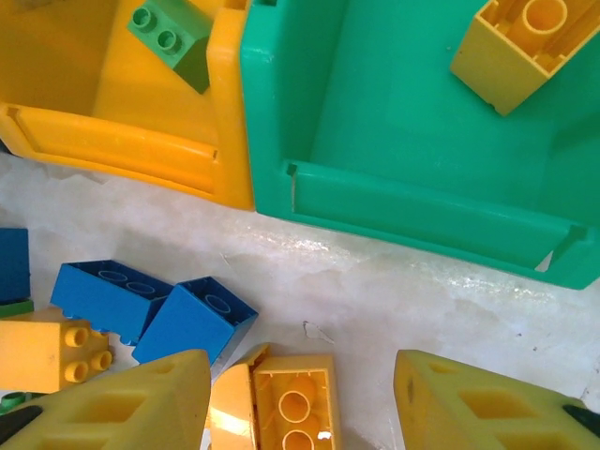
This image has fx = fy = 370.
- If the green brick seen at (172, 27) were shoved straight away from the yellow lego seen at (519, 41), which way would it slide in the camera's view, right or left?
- left
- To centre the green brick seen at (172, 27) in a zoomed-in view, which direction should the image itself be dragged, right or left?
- right
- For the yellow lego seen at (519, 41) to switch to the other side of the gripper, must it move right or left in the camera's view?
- left
